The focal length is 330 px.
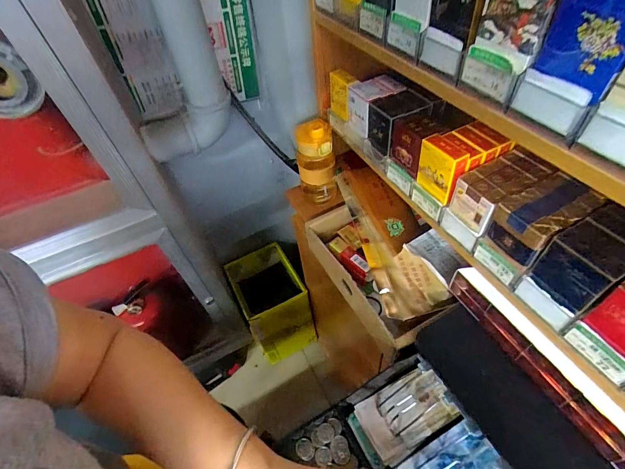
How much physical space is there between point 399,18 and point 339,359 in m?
1.139

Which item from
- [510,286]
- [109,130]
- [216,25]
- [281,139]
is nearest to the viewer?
[510,286]

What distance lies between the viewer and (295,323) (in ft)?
3.921

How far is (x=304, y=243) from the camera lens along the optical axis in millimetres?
946

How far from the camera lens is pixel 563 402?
0.345m

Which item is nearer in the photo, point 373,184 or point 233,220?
point 373,184

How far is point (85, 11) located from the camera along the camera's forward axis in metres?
0.570

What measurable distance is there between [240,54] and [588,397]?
0.799 m

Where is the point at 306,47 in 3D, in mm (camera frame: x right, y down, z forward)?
(-11, -365, 645)

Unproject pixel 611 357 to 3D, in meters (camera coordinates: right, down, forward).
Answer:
(0.270, 0.111, 0.299)

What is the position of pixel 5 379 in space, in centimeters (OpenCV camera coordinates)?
(-18.8, 8.9, 20.3)

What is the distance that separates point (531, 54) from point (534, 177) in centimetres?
14.9

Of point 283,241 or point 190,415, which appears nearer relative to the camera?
point 190,415

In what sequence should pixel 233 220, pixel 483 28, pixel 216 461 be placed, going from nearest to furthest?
pixel 216 461 < pixel 483 28 < pixel 233 220

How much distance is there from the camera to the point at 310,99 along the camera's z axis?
90.4 centimetres

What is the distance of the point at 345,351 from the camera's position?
4.058ft

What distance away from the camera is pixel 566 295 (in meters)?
0.319

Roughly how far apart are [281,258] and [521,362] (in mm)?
914

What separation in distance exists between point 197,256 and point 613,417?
72.2 centimetres

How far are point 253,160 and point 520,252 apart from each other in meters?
0.775

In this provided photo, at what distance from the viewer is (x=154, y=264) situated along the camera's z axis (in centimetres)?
95.4

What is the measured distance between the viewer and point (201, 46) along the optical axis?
1.983 feet

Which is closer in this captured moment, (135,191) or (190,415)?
(190,415)
